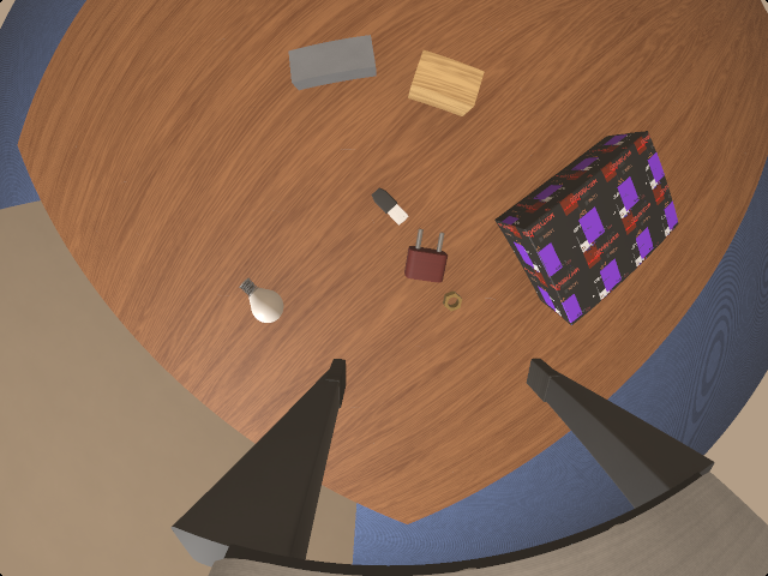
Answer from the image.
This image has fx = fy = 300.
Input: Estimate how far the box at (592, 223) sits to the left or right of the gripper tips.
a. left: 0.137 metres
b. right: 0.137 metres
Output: b
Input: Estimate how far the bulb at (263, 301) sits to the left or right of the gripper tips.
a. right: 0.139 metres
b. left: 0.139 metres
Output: b
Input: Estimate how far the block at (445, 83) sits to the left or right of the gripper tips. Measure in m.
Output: Right: 0.017 metres.
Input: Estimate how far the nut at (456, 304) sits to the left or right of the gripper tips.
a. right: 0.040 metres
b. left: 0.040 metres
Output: a
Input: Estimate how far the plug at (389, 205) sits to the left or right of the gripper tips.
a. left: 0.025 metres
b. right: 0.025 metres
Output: a
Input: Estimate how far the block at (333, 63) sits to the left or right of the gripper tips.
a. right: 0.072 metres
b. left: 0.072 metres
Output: b
